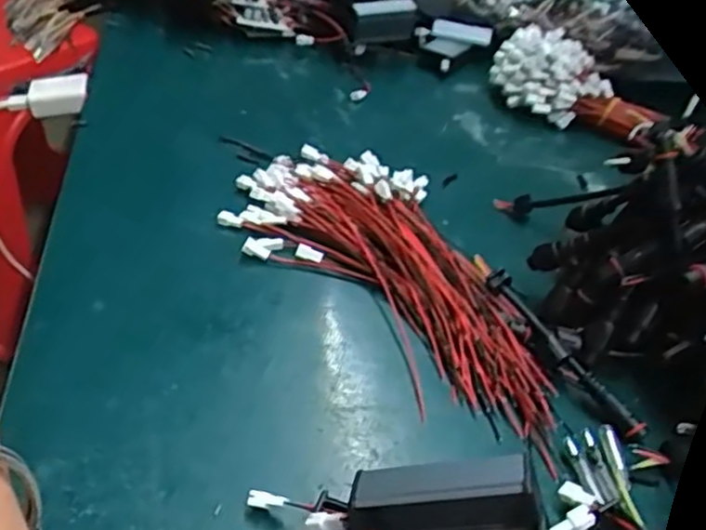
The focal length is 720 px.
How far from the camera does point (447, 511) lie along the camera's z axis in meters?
0.223

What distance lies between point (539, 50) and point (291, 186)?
22.3 centimetres

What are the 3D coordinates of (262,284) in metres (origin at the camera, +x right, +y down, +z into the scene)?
(-0.043, 0.010, 0.347)

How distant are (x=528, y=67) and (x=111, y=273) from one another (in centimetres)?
32.3

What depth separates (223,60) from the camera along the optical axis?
0.550m

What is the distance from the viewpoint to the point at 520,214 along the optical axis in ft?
1.358

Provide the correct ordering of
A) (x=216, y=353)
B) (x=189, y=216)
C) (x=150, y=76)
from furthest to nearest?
1. (x=150, y=76)
2. (x=189, y=216)
3. (x=216, y=353)

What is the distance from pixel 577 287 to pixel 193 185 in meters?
0.216

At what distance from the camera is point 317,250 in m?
0.363

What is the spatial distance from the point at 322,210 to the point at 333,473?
15.6cm

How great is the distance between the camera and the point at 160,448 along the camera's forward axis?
26.6 centimetres

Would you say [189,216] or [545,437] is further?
[189,216]

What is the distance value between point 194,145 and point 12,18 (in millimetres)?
329

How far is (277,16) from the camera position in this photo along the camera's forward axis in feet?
1.921

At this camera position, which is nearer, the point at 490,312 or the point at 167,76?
the point at 490,312

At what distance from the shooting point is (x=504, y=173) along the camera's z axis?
53.8cm

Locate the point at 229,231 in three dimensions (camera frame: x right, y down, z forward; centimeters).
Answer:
(-6.4, -1.7, 37.3)

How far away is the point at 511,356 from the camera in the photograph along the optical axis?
1.014 ft

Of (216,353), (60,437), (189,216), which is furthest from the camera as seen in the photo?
(189,216)

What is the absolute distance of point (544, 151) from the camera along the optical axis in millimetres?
512

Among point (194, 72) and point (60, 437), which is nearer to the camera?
point (60, 437)

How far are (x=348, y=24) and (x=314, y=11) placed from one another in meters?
0.030

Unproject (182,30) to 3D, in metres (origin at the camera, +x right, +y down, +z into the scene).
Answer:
(-0.136, -0.187, 0.575)
